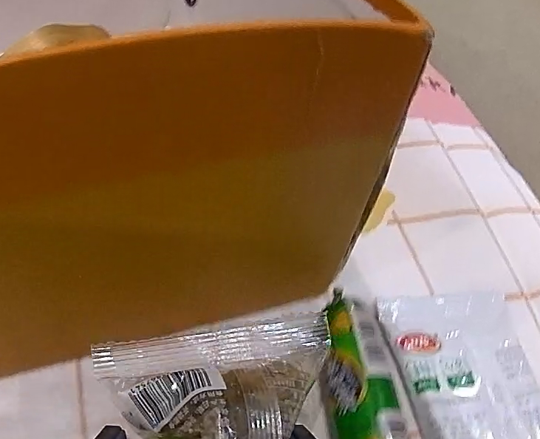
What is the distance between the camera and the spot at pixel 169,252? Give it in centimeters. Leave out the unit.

15.5

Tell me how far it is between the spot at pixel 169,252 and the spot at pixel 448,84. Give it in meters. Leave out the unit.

0.280

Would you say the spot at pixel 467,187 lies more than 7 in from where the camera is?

yes

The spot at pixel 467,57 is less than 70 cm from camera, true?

yes

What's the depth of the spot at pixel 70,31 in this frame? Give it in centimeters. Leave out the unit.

26.8

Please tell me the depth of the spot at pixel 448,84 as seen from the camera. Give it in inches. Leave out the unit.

14.3

